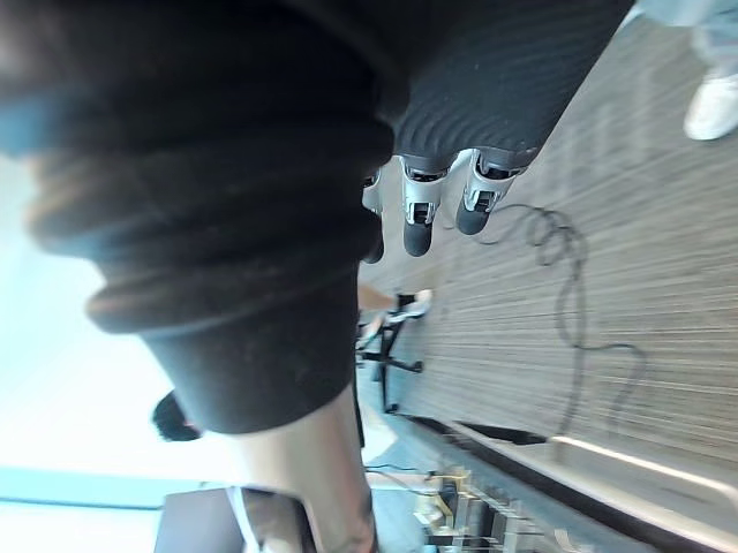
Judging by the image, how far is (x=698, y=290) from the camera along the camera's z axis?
2.216 ft

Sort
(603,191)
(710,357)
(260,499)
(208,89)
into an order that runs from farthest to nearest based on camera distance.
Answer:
(603,191), (710,357), (260,499), (208,89)

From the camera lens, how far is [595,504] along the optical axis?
0.063m

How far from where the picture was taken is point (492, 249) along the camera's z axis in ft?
4.466

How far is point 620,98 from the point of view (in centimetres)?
89.9

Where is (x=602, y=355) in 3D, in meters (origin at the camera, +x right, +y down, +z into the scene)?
(0.589, 0.158, 0.849)

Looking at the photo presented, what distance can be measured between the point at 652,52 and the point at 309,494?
120.9 centimetres

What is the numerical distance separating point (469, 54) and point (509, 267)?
127.6cm

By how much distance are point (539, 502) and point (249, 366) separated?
0.211 ft

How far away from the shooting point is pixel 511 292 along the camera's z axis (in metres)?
1.216

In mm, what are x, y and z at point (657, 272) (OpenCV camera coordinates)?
(643, -39, 752)

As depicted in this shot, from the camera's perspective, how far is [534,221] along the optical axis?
116.0 cm

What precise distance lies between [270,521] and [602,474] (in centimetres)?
7.2

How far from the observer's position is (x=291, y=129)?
5.7 cm

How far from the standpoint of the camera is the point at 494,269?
4.401 feet

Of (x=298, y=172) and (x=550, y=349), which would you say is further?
(x=550, y=349)

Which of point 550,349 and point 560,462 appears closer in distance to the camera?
point 560,462

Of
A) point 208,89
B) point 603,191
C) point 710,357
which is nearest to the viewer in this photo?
point 208,89

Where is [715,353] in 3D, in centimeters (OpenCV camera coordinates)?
(65.4, 11.6, 63.4)

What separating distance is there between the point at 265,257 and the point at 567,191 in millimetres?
1193

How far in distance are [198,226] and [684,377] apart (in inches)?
36.45

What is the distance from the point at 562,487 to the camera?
2.77 inches

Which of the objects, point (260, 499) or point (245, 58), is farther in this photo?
point (260, 499)
